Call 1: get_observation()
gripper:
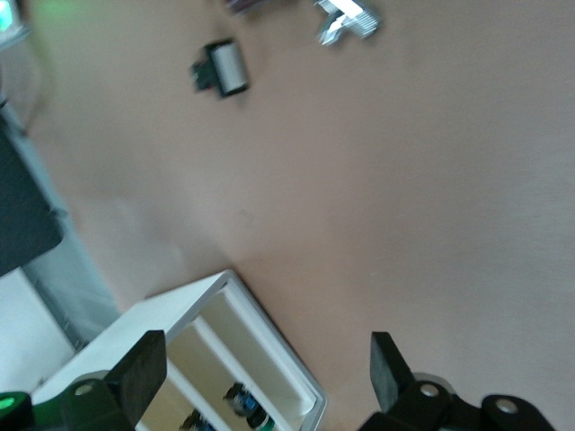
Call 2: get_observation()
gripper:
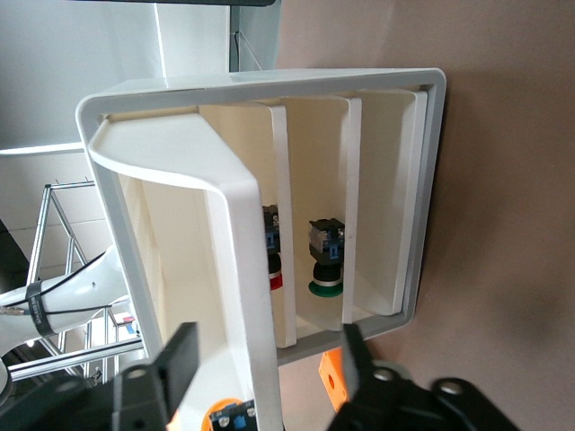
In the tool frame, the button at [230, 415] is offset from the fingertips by 2.4 cm left, 5.4 cm down and 3.2 cm forward.
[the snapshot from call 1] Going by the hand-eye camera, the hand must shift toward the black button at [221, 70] up.
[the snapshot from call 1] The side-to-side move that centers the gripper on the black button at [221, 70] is 5.5 cm left.
